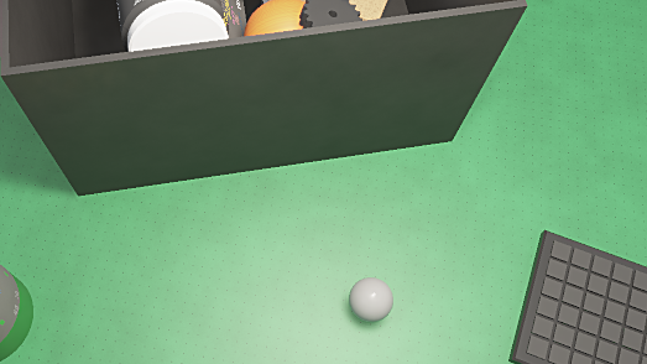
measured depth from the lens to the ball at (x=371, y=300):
604 mm
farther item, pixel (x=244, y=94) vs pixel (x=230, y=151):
pixel (x=230, y=151)
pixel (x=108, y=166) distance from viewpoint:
615 mm
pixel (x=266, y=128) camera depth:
609 mm
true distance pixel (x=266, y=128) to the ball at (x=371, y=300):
176 mm
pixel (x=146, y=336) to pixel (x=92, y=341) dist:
49 mm
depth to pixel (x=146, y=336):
613 mm
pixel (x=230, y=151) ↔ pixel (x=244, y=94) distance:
101 mm
